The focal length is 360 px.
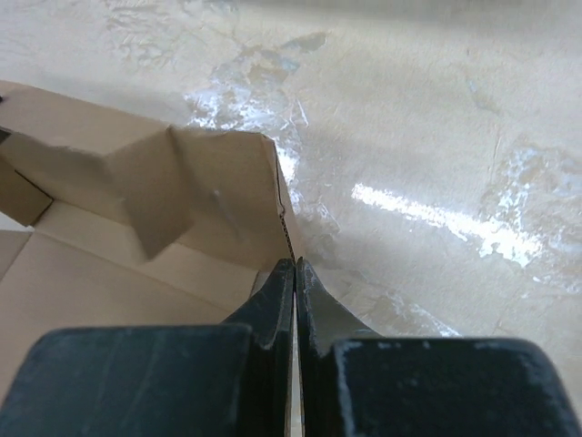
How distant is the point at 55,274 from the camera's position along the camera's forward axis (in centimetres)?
25.5

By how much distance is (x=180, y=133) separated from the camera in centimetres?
12.3

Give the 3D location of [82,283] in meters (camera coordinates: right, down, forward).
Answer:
(-0.154, 0.042, 0.253)

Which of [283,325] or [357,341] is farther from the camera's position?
[283,325]

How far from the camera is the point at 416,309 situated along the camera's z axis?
23.5 centimetres

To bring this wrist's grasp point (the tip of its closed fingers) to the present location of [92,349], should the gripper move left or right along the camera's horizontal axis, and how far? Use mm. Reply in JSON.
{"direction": "left", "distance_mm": 18}

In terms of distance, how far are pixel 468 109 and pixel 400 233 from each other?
0.093m

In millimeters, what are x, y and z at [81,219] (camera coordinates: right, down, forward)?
(-157, -3, 256)

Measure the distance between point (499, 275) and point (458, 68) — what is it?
139 mm

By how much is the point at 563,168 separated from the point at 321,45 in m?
0.180

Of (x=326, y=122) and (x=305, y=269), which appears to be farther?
(x=326, y=122)

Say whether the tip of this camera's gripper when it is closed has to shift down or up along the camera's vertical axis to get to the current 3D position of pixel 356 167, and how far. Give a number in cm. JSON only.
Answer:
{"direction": "up", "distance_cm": 5.7}

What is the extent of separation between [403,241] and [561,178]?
0.105 meters

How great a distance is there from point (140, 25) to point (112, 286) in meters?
0.208

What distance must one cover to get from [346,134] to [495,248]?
123 millimetres

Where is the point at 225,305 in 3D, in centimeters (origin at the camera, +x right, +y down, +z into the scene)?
(-4.8, 5.4, 23.8)

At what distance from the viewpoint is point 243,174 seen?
0.437ft

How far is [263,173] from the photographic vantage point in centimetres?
12.9

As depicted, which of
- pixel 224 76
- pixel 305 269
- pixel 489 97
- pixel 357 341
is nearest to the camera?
pixel 357 341

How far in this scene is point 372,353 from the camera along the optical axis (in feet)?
0.106

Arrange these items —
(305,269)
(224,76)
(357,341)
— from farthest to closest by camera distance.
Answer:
(224,76), (305,269), (357,341)

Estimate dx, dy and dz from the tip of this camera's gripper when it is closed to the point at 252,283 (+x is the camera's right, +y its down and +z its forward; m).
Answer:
(-0.029, 0.021, 0.087)

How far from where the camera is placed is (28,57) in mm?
306

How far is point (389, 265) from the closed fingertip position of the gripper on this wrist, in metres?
0.110

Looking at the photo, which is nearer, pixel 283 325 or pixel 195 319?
pixel 283 325

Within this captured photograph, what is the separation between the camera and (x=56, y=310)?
0.830ft

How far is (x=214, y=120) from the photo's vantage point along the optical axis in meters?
0.269
